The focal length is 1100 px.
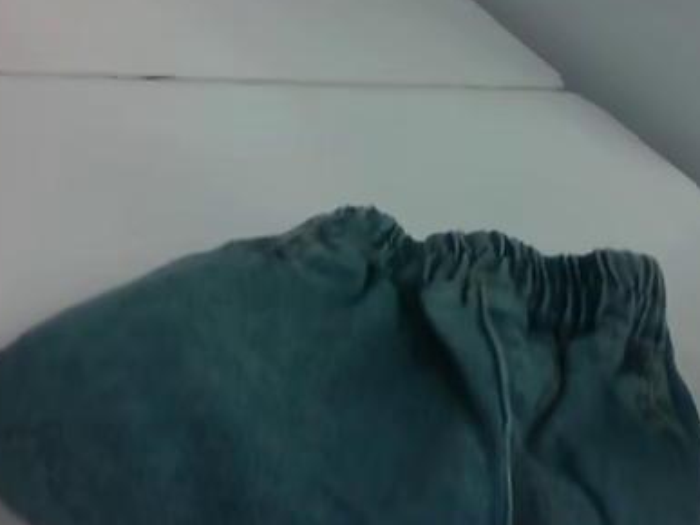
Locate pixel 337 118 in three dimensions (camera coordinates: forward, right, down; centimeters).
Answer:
(64.0, -0.7, -8.3)

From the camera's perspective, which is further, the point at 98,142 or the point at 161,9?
the point at 161,9

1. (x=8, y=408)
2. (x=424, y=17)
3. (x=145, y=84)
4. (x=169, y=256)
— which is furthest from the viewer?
(x=424, y=17)

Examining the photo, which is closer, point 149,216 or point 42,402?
point 42,402

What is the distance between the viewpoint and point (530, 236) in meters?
0.642

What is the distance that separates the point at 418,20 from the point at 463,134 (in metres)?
0.185

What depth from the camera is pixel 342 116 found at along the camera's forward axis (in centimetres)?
64.6

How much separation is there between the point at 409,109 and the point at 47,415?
431 mm

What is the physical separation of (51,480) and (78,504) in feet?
0.034

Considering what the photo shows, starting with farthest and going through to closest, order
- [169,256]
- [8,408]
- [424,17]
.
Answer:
1. [424,17]
2. [169,256]
3. [8,408]

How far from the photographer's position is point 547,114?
83.9cm

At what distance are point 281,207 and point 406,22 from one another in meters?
0.367

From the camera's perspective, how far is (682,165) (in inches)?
37.33

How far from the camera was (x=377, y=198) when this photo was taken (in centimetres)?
58.3

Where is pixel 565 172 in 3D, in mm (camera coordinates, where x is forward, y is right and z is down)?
(755, 146, -61)

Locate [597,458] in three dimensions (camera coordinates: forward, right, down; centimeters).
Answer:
(43.9, 9.8, 7.8)

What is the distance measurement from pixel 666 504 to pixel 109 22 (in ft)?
1.219

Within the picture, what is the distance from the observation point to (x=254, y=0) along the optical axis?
2.385ft

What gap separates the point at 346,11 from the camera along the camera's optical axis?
80.1 cm

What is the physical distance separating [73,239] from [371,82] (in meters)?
0.334

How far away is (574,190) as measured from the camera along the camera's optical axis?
736mm

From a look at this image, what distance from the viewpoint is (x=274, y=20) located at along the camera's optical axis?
716 millimetres

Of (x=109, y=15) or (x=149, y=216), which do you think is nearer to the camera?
(x=149, y=216)
